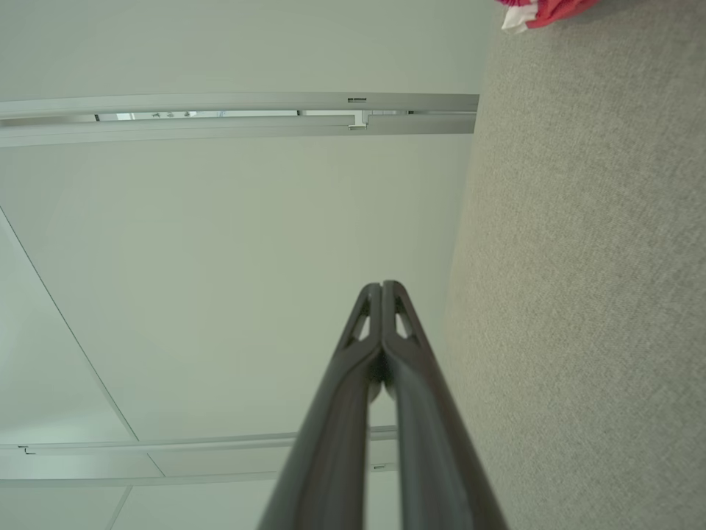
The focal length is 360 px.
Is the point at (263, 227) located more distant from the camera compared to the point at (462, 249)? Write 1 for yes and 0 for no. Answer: 1
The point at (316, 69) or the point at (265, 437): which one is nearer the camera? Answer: point at (316, 69)
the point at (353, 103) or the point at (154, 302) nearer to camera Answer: point at (353, 103)
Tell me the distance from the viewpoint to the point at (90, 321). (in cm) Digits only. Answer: 84.4
